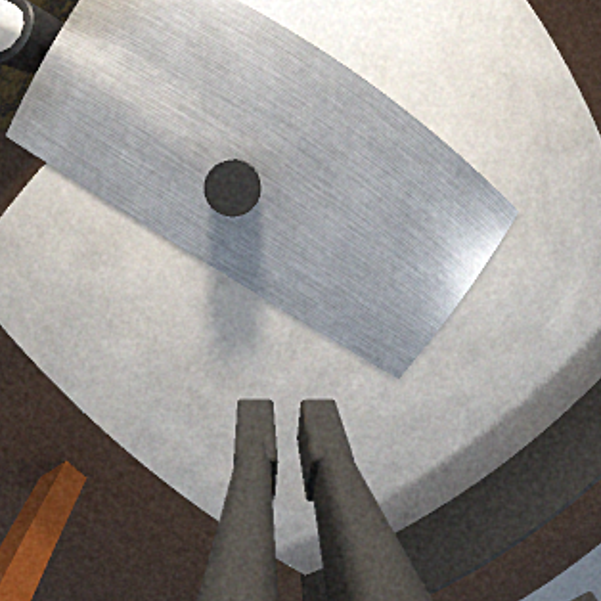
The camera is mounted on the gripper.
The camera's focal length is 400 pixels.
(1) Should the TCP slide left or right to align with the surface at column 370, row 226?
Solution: right
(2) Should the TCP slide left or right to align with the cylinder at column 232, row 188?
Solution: left
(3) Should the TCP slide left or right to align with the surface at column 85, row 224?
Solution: left
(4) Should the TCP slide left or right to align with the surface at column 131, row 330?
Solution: left
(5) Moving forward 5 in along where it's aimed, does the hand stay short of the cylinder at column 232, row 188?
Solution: yes
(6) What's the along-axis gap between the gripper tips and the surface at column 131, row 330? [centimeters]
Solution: 37.0 cm
